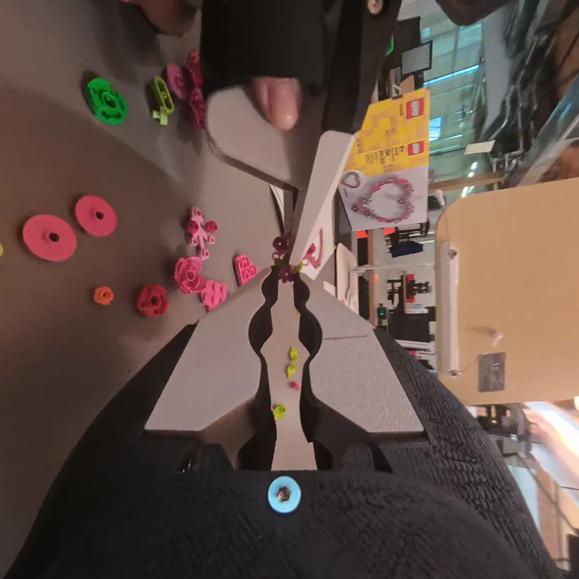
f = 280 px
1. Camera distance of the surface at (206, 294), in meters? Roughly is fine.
0.17 m
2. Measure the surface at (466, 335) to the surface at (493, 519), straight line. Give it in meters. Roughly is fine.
0.47 m
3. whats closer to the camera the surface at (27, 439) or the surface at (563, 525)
the surface at (27, 439)
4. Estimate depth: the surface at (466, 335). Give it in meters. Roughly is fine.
0.45 m
